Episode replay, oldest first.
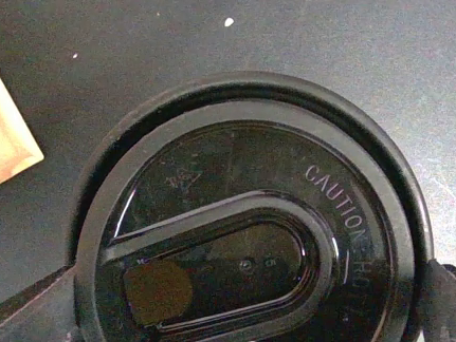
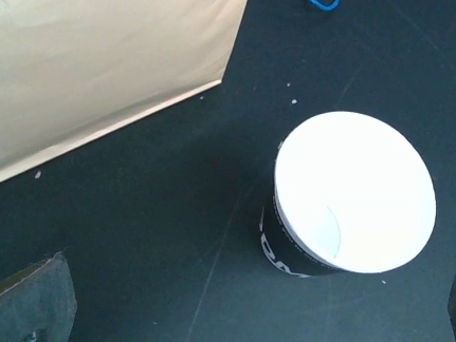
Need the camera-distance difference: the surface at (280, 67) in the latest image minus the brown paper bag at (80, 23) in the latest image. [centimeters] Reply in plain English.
Relative to the camera, the surface at (280, 67) in the latest image is deeper than the brown paper bag at (80, 23) in the latest image by 20.4 cm.

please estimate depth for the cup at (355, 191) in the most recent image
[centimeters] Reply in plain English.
Measured from the camera, the cup at (355, 191) in the most recent image is 28.2 cm away.

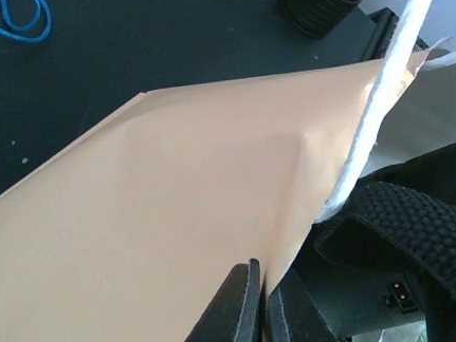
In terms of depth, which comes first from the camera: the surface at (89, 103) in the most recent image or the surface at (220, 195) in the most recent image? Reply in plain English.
The nearer to the camera, of the surface at (89, 103) in the most recent image and the surface at (220, 195) in the most recent image, is the surface at (220, 195) in the most recent image.

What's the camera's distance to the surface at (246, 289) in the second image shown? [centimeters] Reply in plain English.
The surface at (246, 289) in the second image shown lies at roughly 29.4 cm from the camera.

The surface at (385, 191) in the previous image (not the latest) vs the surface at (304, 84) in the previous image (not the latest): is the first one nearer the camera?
yes

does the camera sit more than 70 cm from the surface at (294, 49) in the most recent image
no

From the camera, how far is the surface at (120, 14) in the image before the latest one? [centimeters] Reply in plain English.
Measured from the camera, the surface at (120, 14) in the image before the latest one is 17.4 cm away.

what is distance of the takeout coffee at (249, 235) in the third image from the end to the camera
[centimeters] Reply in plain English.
The distance between the camera and the takeout coffee at (249, 235) in the third image from the end comes out to 9.2 cm.

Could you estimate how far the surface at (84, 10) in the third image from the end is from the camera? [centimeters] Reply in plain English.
Relative to the camera, the surface at (84, 10) in the third image from the end sits at a depth of 21.3 cm.

